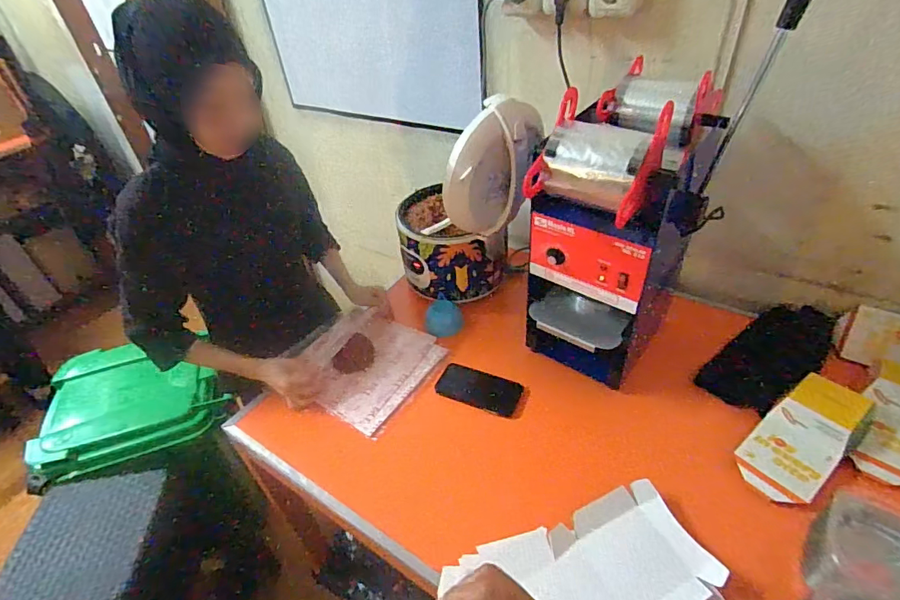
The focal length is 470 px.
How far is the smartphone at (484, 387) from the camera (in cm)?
90.4
